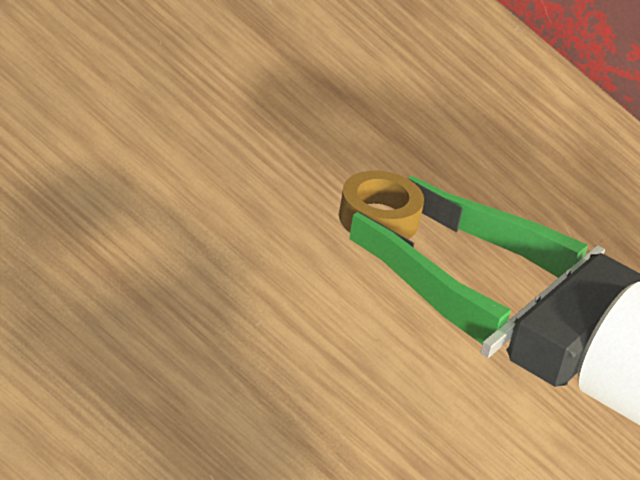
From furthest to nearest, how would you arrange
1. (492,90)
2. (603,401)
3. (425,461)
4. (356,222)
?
(492,90) → (425,461) → (356,222) → (603,401)

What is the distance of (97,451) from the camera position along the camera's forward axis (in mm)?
1035

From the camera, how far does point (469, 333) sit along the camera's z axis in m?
0.849

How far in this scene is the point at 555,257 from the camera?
89.8 cm

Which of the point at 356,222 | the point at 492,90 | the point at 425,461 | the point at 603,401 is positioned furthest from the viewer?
the point at 492,90

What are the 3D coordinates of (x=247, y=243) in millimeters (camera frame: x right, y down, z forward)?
(-52, 3, 1088)

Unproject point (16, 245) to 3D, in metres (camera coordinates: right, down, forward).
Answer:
(-0.214, 0.004, 1.060)

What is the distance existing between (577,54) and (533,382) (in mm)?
1142

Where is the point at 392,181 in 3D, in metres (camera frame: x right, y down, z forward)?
(0.045, -0.036, 0.925)

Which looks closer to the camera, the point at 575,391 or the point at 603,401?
the point at 603,401

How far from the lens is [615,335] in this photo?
31.94 inches

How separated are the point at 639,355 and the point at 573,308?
0.169 feet

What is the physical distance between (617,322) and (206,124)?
1.318ft

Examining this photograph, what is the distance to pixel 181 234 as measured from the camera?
108.1 cm

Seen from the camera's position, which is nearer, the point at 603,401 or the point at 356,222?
the point at 603,401

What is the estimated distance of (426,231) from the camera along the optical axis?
111.3 centimetres

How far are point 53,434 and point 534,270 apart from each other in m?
0.371

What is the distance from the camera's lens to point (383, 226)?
2.910 ft

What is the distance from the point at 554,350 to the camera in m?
0.817

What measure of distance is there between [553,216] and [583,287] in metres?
0.282

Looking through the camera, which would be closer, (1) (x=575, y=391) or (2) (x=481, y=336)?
(2) (x=481, y=336)

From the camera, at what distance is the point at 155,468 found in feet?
3.408

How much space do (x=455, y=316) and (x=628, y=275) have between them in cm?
10.6
